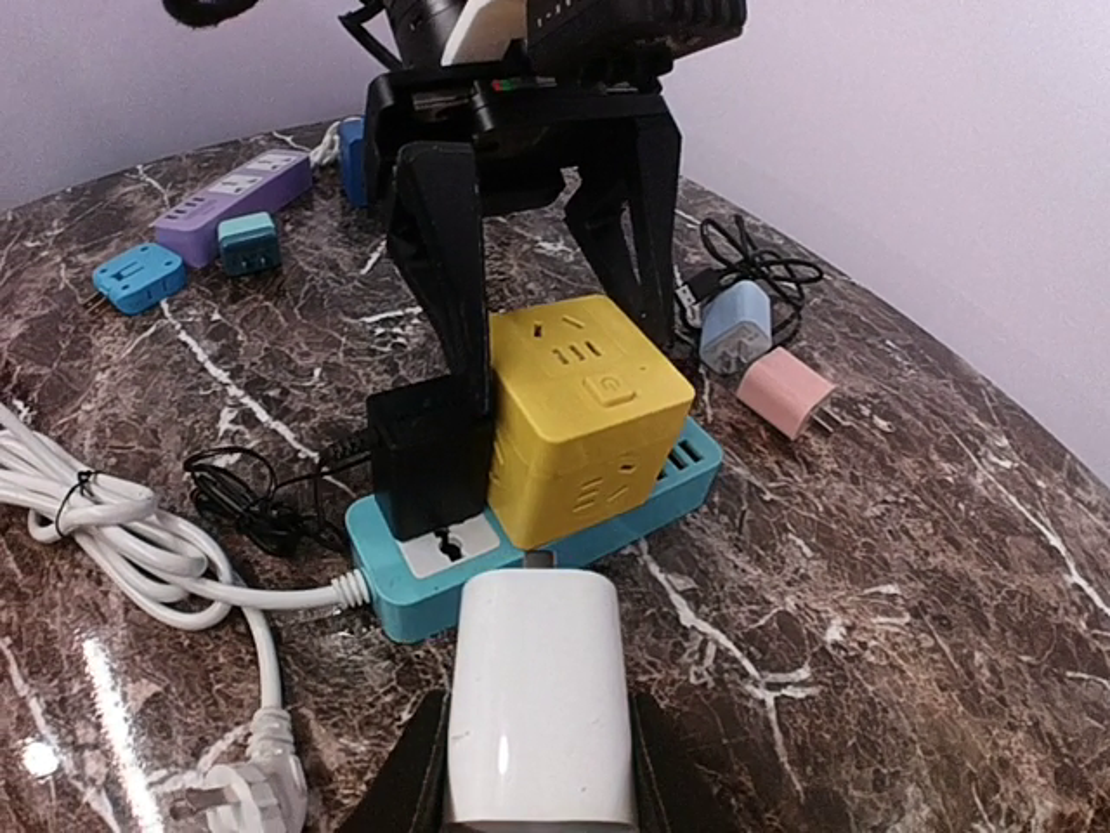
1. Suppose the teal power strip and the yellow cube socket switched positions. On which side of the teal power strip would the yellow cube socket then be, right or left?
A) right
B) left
B) left
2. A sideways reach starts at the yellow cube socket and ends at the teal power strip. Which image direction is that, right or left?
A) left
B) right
A) left
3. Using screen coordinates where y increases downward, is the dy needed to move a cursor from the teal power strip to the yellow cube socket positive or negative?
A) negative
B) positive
A) negative
